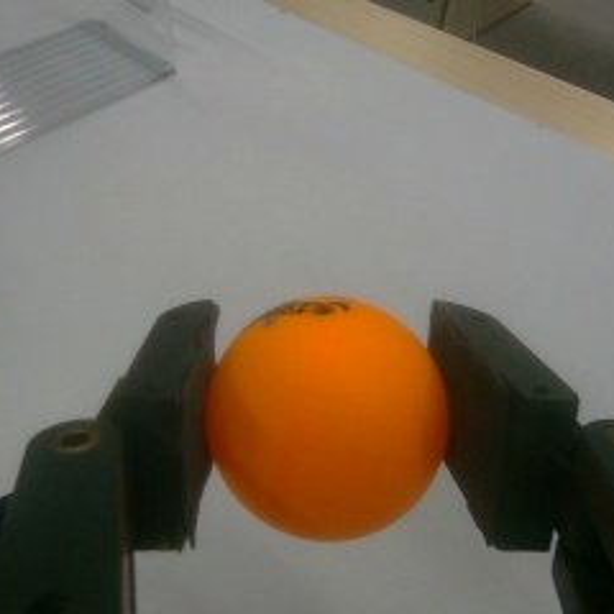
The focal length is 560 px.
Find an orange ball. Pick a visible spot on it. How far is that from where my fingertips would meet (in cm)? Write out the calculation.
Where the fingertips would meet: pixel (316, 339), depth ≈ 11.2 cm
Orange ball: pixel (328, 397), depth ≈ 7.3 cm
Forward = object depth - fingertip depth = 7.3 - 11.2 = -3.9 cm
Right of the fingertips ≈ -0.2 cm
Down from the fingertips ≈ 0.5 cm
Total distance = √(forward² + right² + down²) = √((-3.9)² + (-0.2)² + 0.5²) = 3.9 cm
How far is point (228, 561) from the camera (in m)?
0.170
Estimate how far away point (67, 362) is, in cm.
21.3
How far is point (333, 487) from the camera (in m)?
0.073
